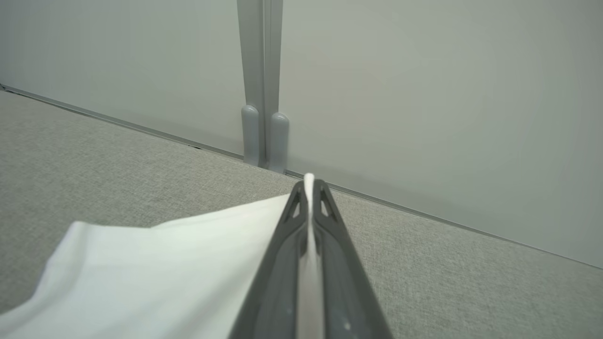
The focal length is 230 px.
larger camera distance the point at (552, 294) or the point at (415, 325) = the point at (552, 294)
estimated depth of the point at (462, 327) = 0.14 meters
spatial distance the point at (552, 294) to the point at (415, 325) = 0.13 meters
